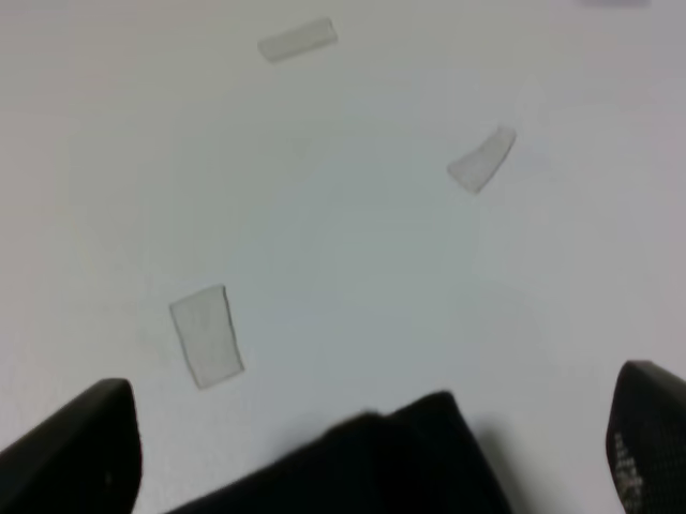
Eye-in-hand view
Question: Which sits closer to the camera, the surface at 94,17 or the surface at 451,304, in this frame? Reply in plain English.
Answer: It's the surface at 451,304.

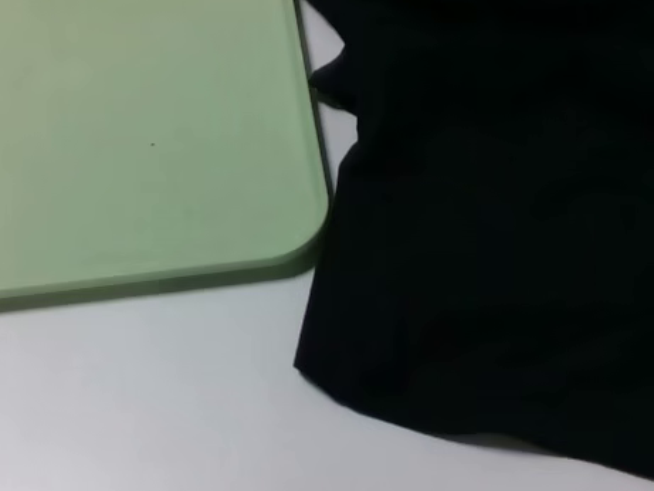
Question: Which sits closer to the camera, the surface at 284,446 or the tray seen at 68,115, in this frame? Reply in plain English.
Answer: It's the surface at 284,446.

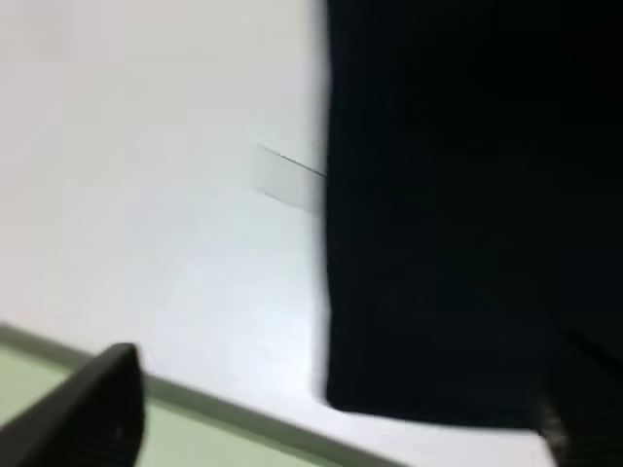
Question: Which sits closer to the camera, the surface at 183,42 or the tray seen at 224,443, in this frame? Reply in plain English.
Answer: It's the surface at 183,42.

